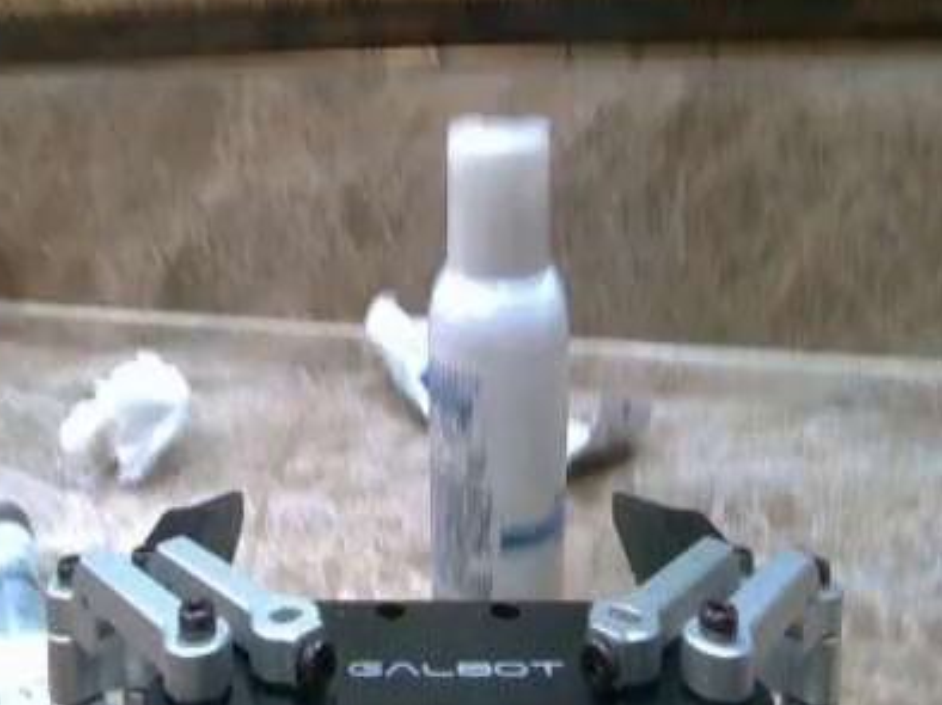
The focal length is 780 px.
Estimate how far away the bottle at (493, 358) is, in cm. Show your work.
Actual size: about 3.5 cm
Edge pixels: (431, 358), (565, 358)
Size in the image = 565 - 431 = 134 px
Distance = focal length * actual size / size in the image = 780 * 3.5 / 134 = 20.4 cm
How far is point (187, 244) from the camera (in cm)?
51.8
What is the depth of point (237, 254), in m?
0.510
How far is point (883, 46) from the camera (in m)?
0.396
